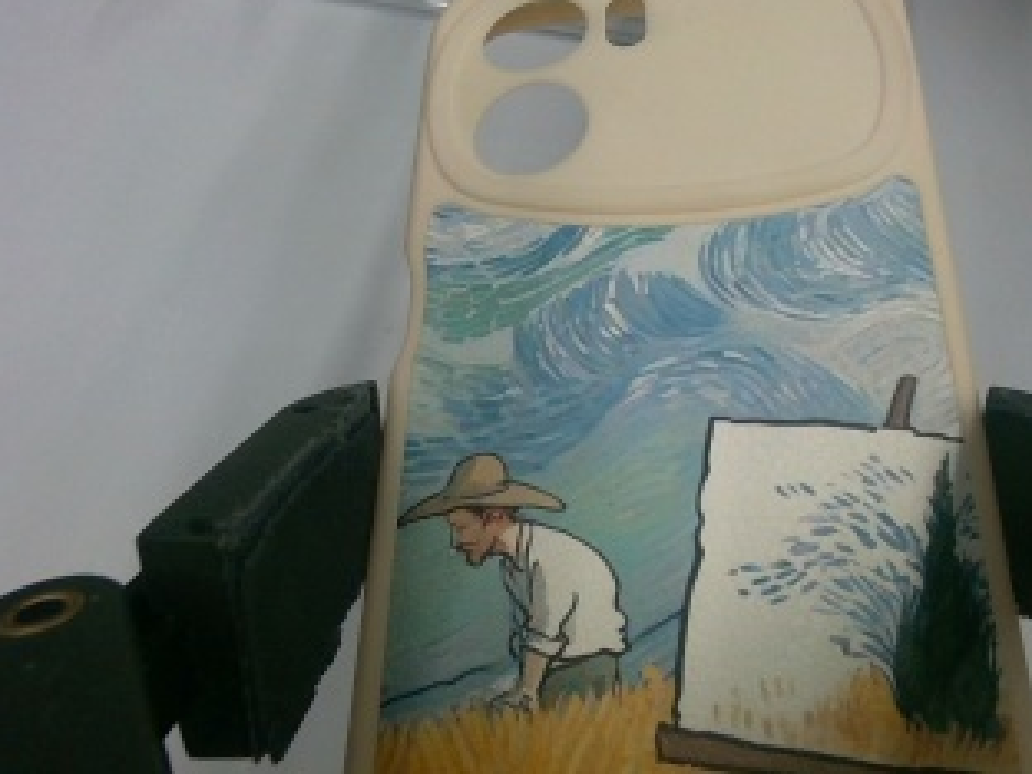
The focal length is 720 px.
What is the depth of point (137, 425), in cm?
21.6
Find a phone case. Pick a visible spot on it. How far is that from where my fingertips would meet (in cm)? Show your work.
Where the fingertips would meet: at (677, 425), depth ≈ 11.4 cm
Phone case: at (689, 583), depth ≈ 7.8 cm
Ahead = object depth - fingertip depth = 7.8 - 11.4 = -3.6 cm
Right of the fingertips ≈ -0.2 cm
Down from the fingertips ≈ 1.5 cm
Straight-line distance = √(ahead² + right² + down²) = √((-3.6)² + (-0.2)² + 1.5²) = 3.9 cm
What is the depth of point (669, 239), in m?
0.093
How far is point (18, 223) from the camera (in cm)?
24.4
